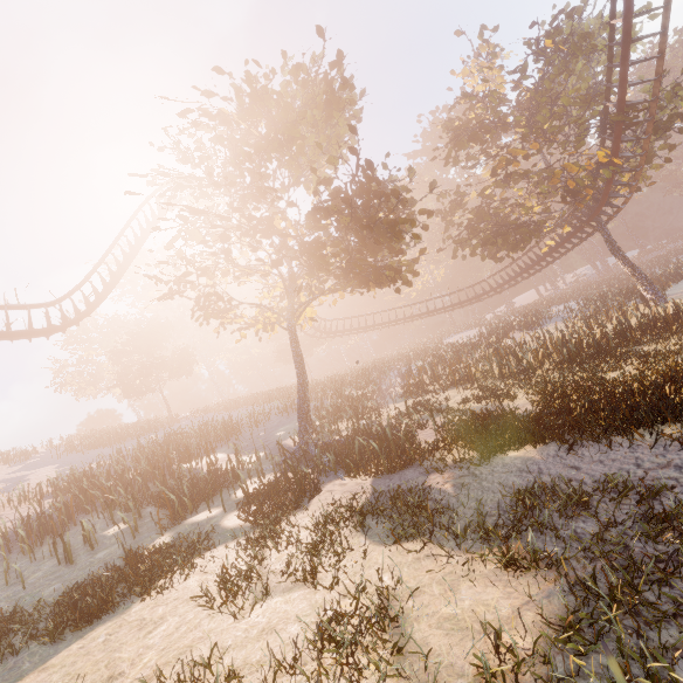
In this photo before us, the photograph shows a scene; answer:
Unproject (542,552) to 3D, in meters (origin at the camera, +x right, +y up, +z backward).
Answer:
(2.69, -2.84, -5.11)

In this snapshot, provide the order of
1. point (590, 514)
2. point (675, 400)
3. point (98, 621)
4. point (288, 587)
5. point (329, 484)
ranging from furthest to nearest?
point (329, 484), point (675, 400), point (98, 621), point (288, 587), point (590, 514)

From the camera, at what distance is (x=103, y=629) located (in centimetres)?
688

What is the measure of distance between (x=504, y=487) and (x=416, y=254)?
168 ft

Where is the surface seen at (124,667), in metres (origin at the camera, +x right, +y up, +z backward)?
(-3.40, -5.08, -5.70)

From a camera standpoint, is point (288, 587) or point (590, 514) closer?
point (590, 514)

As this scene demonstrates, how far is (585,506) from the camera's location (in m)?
6.00

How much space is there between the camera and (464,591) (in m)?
5.07

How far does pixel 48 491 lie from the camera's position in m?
18.4

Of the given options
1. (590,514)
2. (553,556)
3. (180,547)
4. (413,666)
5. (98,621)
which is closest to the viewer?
(413,666)

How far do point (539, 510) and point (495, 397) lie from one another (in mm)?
8908

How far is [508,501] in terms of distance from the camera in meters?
7.01

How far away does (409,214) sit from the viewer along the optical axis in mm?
15910

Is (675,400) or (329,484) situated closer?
(675,400)

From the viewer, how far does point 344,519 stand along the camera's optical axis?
27.6ft

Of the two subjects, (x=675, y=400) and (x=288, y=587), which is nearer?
(x=288, y=587)

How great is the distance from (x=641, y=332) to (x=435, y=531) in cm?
1693

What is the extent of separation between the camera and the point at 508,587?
488cm

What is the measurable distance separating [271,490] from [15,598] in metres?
6.78

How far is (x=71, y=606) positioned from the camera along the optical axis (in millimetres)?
7402

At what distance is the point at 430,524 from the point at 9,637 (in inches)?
343

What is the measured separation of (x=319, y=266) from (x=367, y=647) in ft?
33.4

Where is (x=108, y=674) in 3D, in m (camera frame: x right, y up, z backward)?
(-3.62, -5.15, -5.65)
